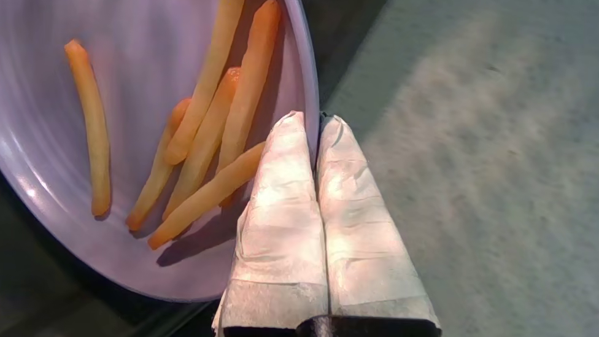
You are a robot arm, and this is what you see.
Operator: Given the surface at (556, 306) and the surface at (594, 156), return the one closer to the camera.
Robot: surface at (594, 156)
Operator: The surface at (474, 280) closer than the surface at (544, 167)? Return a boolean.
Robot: false
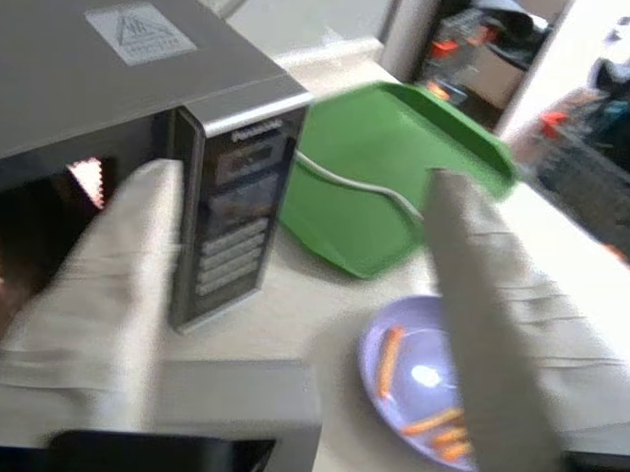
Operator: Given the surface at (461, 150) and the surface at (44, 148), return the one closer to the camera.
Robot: surface at (44, 148)
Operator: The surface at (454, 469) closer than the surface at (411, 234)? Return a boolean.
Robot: true
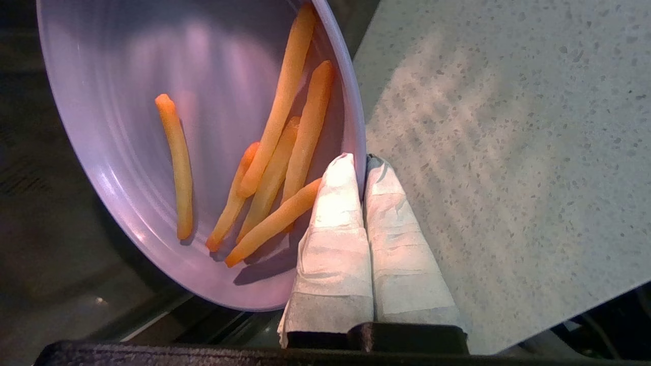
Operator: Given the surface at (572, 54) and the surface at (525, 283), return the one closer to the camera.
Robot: surface at (572, 54)
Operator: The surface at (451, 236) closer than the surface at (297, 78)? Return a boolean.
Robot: false
